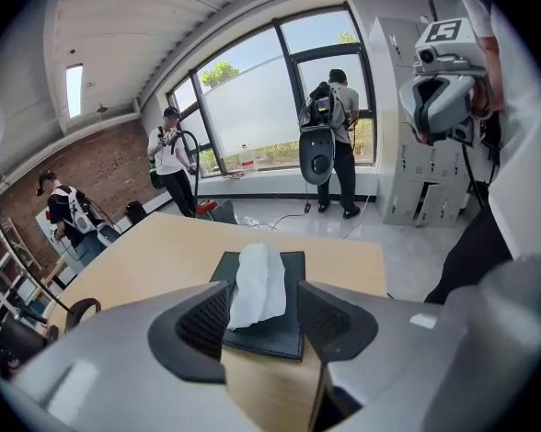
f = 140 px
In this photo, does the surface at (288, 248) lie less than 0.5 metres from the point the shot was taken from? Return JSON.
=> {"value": true}
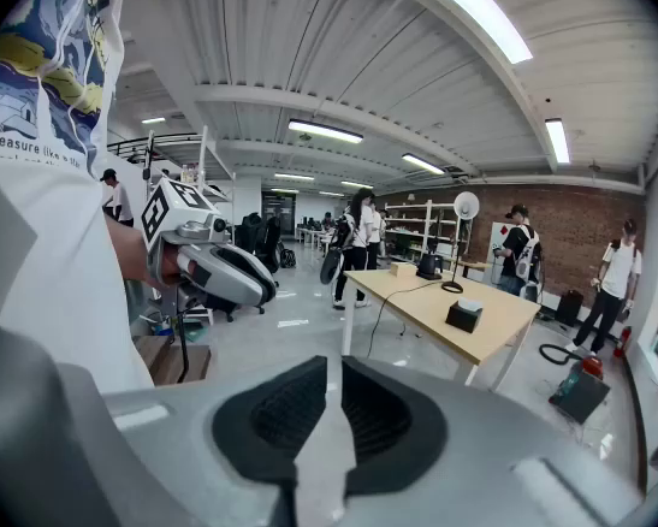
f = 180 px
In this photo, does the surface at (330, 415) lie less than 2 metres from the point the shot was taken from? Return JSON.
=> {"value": true}
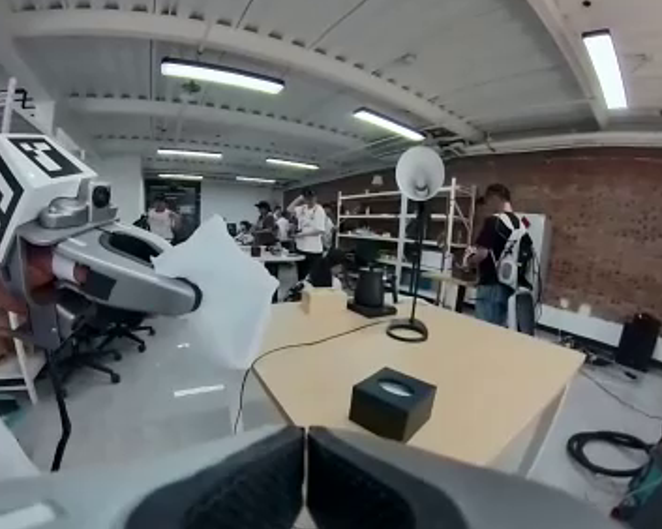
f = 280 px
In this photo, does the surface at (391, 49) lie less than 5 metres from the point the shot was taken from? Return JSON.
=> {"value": true}
